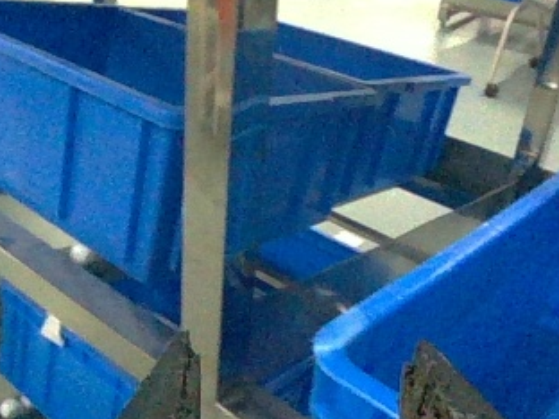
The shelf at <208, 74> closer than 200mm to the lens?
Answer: no
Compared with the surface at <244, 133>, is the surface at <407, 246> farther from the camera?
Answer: yes
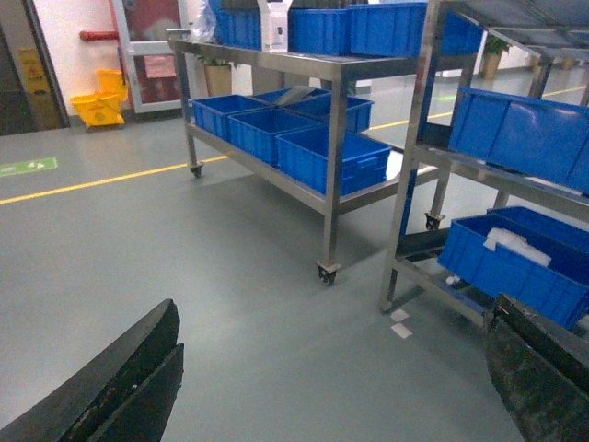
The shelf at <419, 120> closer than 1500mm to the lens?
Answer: yes
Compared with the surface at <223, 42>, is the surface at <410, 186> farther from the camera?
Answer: no
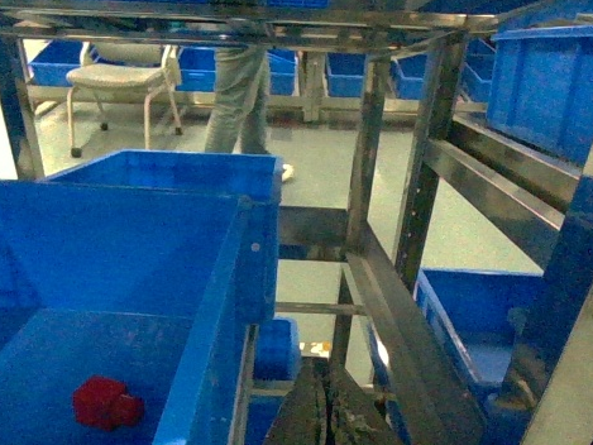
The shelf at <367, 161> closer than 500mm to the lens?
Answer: no
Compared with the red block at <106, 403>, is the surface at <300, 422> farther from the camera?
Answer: no
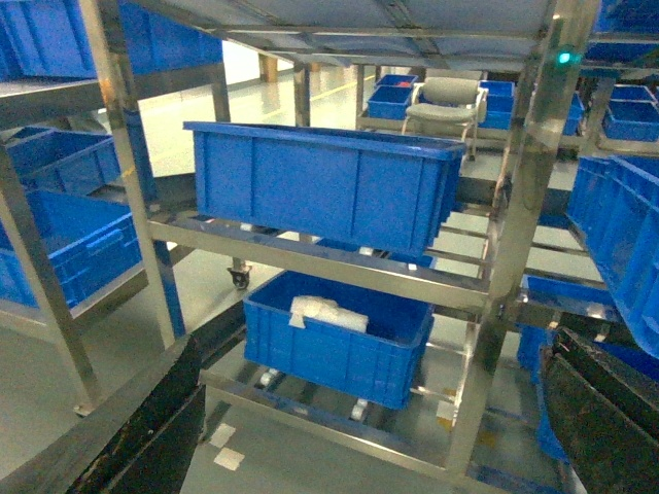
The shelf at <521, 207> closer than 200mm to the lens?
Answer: no
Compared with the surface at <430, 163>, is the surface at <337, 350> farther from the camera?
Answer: yes
